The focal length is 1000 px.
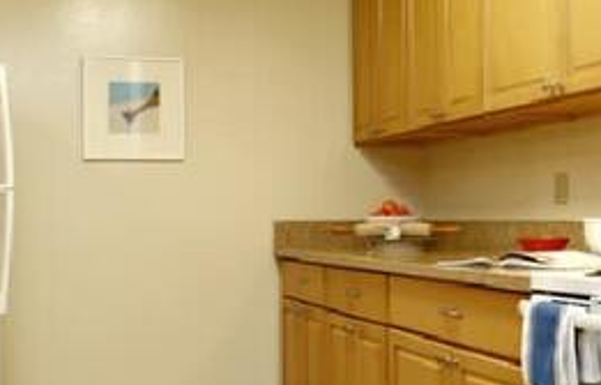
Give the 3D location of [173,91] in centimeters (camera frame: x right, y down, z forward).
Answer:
(-54, -44, 444)

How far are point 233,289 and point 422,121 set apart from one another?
1.27 m

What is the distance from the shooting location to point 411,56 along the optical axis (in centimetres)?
386

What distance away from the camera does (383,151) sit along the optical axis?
15.3 ft

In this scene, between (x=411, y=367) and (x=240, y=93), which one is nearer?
(x=411, y=367)

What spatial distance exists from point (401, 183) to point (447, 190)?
0.30 metres

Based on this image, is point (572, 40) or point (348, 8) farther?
point (348, 8)

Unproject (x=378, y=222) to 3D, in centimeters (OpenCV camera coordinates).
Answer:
(31, 12, 396)

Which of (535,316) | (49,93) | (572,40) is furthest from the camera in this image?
(49,93)

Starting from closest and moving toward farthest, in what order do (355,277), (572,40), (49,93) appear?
(572,40) → (355,277) → (49,93)

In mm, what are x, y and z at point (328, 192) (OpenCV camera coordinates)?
(132, 0, 4603)

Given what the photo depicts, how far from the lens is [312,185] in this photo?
4582 millimetres

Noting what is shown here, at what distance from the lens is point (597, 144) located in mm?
3271

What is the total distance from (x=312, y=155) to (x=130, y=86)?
2.81 ft

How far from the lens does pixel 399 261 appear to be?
3.15 metres

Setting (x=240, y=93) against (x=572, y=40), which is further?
(x=240, y=93)

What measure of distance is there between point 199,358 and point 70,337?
0.55 metres

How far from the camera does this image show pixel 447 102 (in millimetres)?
3507

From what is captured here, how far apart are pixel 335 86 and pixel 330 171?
39 cm

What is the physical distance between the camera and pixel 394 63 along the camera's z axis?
403cm

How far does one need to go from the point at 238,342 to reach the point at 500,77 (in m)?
1.95

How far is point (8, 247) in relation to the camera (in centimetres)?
353

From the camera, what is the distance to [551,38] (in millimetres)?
2803
